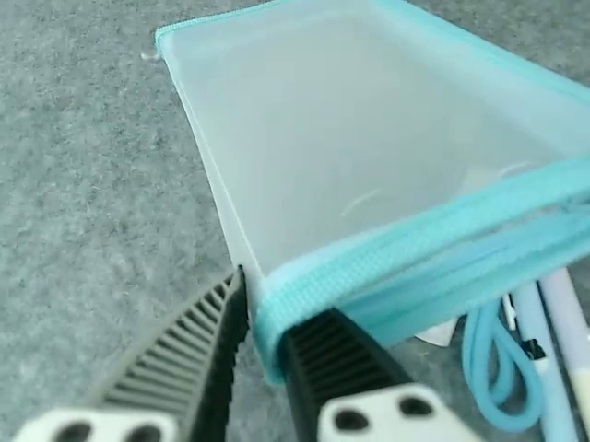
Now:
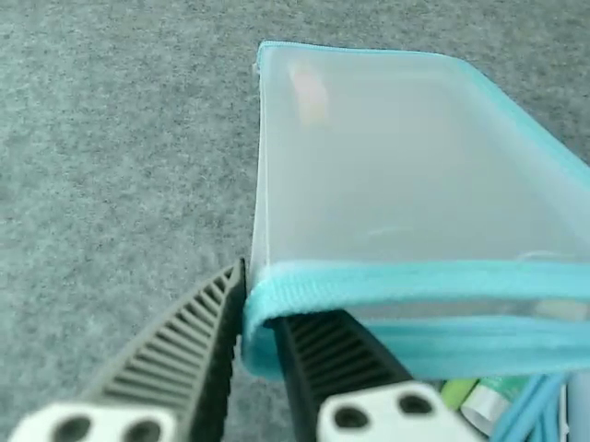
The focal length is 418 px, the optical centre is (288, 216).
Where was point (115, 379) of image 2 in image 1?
on the gripper
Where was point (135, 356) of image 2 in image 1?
on the gripper
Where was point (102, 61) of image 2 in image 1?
out of view
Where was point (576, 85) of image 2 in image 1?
out of view
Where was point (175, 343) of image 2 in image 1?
on the gripper
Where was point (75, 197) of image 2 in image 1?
out of view
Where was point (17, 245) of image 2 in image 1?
out of view
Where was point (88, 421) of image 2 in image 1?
on the gripper
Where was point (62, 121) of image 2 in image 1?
out of view
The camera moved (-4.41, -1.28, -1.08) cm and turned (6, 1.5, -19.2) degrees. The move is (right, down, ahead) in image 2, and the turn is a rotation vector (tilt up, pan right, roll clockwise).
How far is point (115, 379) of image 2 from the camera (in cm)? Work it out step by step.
Match in image 1: it moves with the camera, so can't triangulate
Depth ≈ 8.1 cm
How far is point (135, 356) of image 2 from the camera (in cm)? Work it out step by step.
Match in image 1: it moves with the camera, so can't triangulate
Depth ≈ 8.7 cm
